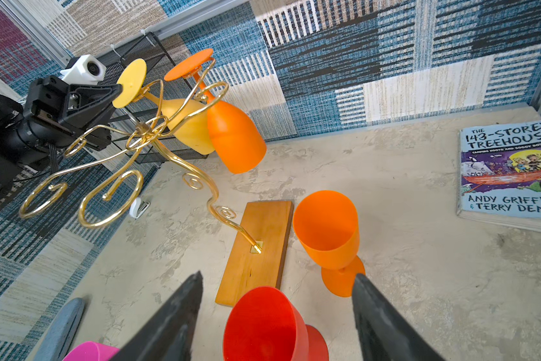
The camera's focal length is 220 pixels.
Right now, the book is 45.0 centimeters from the gripper tips.
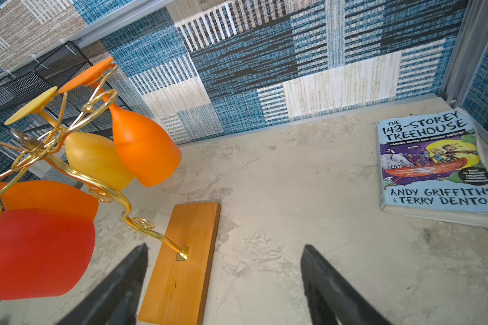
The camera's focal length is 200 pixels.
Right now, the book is 39.6 centimeters from the gripper tips.
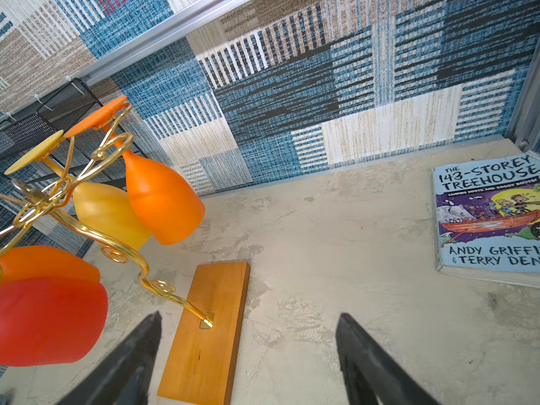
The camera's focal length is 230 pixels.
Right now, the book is 40.0 centimeters from the gripper tips.
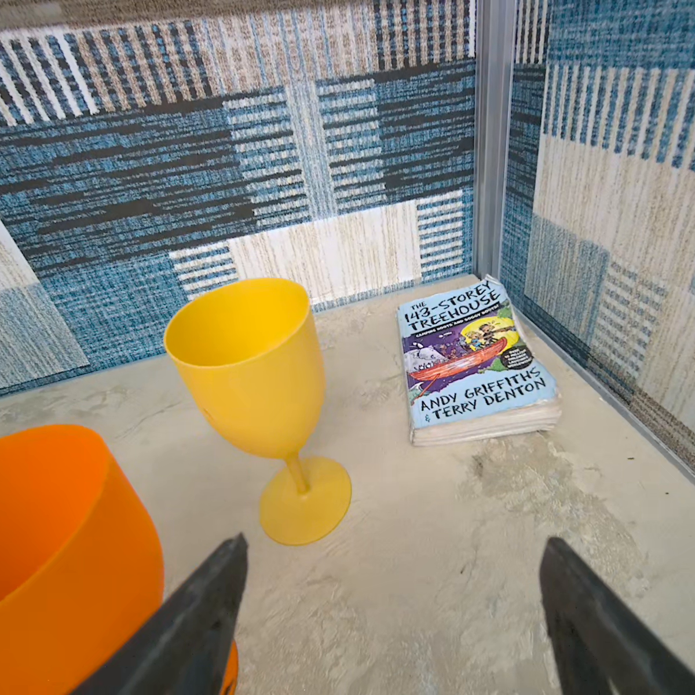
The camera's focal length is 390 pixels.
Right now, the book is 26.9 centimeters from the gripper tips.
